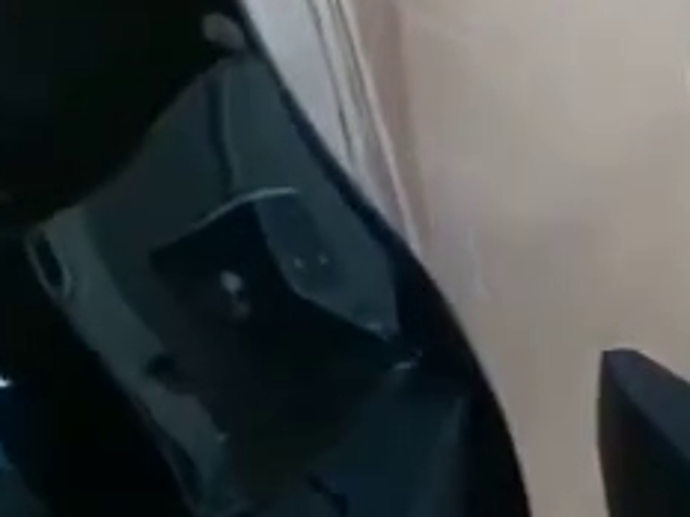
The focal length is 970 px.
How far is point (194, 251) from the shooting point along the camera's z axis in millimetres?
122

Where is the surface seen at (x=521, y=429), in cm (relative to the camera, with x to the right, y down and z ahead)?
(2.4, 2.3, 13.1)

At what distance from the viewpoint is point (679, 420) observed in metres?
0.082

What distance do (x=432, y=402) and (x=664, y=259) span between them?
4.6cm

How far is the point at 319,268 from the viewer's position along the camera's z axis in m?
0.119

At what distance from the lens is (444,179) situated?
5.11 inches

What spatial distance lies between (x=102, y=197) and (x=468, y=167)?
0.154 feet

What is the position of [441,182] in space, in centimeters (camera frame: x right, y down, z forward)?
(1.3, -1.0, 13.0)

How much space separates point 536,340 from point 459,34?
0.042 m

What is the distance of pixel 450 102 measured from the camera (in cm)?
12.7

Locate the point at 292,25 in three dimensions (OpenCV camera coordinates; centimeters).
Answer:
(-0.7, -3.3, 13.5)

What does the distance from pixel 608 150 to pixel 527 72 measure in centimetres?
1.4

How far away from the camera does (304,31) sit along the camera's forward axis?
134 millimetres

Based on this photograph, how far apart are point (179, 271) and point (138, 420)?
0.80 inches

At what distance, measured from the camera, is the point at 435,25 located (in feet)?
0.414

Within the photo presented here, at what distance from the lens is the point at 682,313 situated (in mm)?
119

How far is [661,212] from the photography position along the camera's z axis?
0.388 ft
